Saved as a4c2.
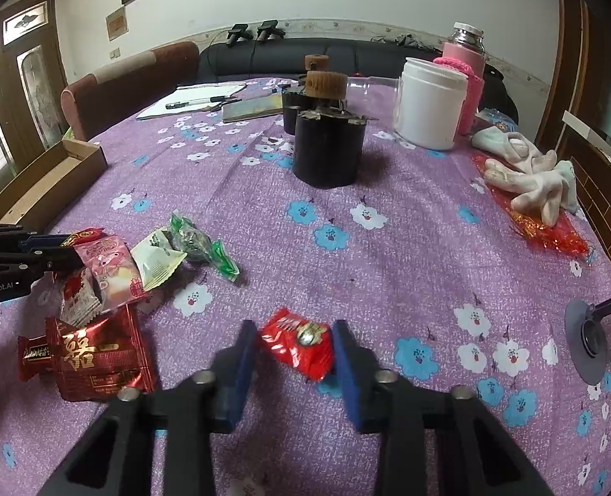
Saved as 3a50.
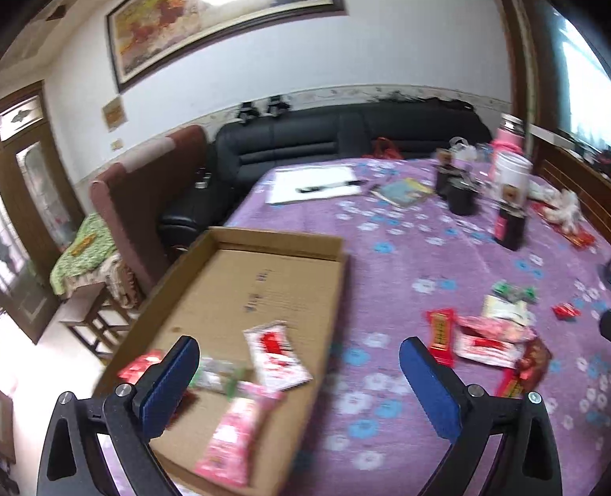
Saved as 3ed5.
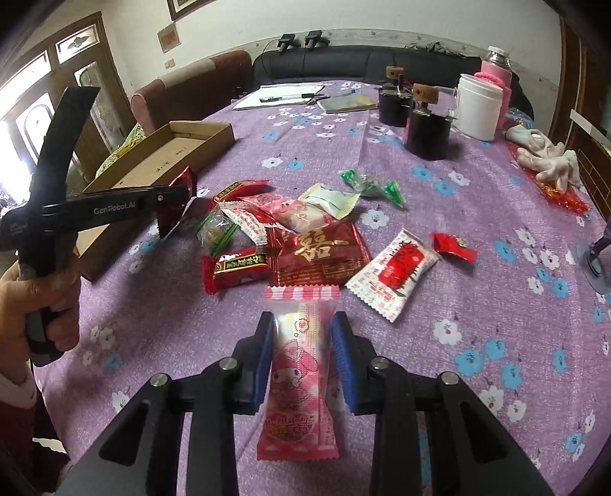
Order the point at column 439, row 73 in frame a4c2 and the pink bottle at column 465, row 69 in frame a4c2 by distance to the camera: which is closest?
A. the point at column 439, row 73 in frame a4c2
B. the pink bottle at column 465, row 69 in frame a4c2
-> A
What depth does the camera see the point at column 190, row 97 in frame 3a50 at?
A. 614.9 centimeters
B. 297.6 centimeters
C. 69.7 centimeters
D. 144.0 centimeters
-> D
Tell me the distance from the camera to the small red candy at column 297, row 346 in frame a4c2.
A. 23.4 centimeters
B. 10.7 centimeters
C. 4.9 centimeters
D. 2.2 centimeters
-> B
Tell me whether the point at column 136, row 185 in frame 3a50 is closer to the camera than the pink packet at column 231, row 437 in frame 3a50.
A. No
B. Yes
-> A
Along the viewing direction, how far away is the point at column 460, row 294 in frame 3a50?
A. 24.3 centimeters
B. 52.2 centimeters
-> A
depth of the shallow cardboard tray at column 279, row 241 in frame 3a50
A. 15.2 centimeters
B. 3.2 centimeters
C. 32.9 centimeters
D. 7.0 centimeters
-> C
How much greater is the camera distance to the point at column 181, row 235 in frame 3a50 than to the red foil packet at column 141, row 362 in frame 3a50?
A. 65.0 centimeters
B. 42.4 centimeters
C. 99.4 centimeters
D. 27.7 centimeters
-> C
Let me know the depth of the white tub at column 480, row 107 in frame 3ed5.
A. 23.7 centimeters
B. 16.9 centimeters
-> A
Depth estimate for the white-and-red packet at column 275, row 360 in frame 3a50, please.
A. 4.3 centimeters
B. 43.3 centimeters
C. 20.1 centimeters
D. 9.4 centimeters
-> C
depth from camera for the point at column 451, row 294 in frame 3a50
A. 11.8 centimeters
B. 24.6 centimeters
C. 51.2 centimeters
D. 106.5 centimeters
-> B
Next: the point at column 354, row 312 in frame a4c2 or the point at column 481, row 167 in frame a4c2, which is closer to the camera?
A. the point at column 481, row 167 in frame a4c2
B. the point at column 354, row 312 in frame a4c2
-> B
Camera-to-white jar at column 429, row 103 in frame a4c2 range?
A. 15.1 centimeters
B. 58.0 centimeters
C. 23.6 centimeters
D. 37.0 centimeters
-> C
